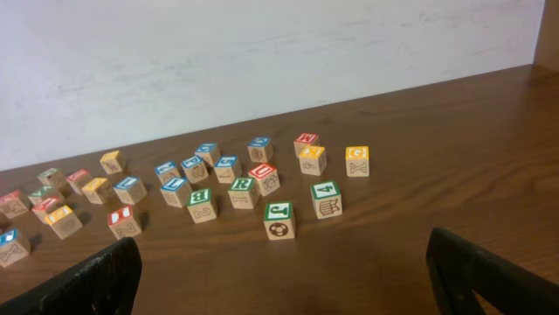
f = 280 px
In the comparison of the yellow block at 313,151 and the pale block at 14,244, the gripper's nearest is the yellow block.
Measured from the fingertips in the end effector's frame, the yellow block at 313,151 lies 0.050 m right, 0.092 m down and 0.302 m forward.
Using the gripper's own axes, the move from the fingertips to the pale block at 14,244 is 0.345 m left, 0.187 m down and 0.212 m forward.
